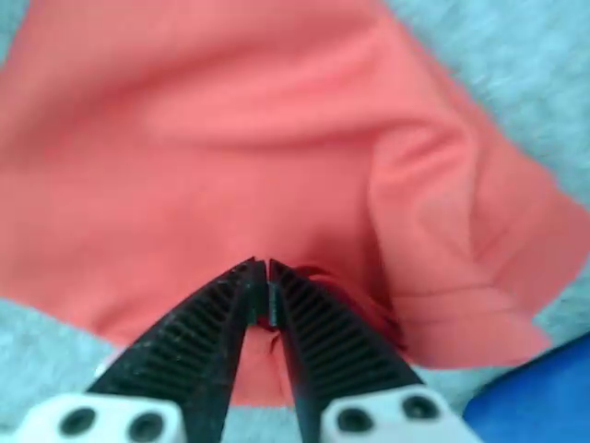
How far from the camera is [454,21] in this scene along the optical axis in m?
0.121

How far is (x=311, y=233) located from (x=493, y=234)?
0.193 feet

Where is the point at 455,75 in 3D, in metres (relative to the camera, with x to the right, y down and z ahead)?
(0.051, -0.043, 0.128)

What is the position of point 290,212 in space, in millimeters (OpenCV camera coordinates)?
(0, -1, 142)

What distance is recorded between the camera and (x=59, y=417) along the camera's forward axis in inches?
2.81

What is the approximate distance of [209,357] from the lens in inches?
3.58

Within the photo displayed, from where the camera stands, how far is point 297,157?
133 mm

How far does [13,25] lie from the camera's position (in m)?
0.129

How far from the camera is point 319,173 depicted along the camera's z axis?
135mm

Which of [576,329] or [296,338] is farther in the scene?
[576,329]

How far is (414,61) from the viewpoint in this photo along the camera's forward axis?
4.49 inches

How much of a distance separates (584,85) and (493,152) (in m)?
0.035

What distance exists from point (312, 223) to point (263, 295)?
0.106 feet

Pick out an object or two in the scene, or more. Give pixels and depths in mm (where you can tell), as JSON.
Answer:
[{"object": "red shirt", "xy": [230, 137]}, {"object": "blue shirt", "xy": [535, 406], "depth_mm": 167}]

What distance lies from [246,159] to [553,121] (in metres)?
0.098

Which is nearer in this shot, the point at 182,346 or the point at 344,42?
the point at 182,346

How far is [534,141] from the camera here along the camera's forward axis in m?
0.136

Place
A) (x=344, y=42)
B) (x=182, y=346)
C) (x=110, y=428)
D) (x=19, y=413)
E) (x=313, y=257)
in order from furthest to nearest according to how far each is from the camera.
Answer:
1. (x=19, y=413)
2. (x=313, y=257)
3. (x=344, y=42)
4. (x=182, y=346)
5. (x=110, y=428)
